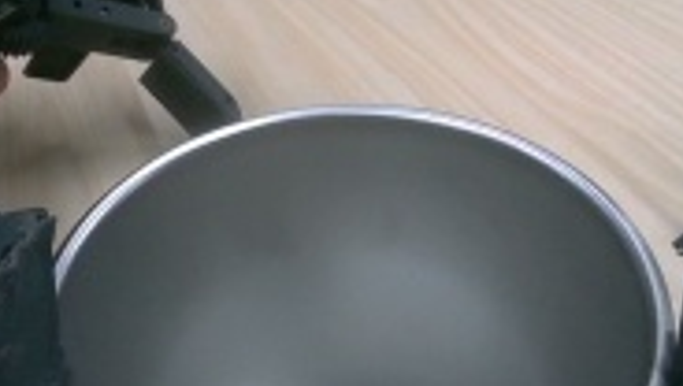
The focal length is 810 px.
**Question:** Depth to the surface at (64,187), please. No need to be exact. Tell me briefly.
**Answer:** Close to 29 centimetres.

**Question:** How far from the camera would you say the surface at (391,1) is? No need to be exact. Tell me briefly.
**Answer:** About 39 centimetres.

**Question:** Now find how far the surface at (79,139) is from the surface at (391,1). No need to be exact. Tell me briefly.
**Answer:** Estimated: 16 centimetres.

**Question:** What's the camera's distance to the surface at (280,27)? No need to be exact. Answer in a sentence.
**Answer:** I'd estimate 38 centimetres.

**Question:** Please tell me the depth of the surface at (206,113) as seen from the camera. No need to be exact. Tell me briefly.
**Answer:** Looks like 30 centimetres.

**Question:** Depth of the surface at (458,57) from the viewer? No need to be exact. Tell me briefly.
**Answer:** About 35 centimetres.

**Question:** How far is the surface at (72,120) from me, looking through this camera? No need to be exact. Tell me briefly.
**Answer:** 33 centimetres from the camera.

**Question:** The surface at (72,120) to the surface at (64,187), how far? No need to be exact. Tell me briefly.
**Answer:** roughly 4 centimetres

